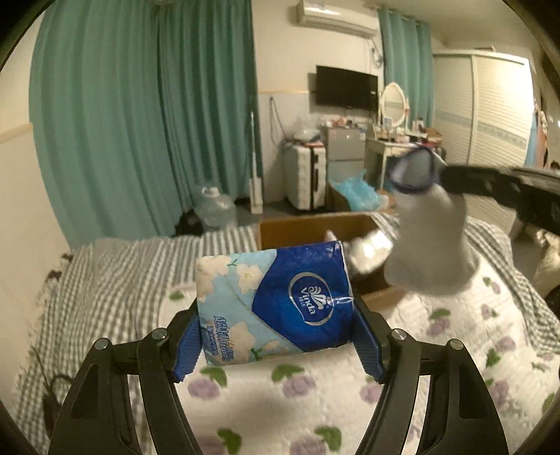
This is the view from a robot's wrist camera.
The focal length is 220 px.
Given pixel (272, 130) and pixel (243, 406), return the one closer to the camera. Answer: pixel (243, 406)
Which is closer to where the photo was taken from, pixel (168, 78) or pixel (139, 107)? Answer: pixel (139, 107)
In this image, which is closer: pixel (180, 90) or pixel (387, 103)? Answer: pixel (180, 90)
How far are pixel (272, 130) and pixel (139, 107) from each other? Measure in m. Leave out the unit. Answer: 1.23
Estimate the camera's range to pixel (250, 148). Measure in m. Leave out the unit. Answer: 1.97
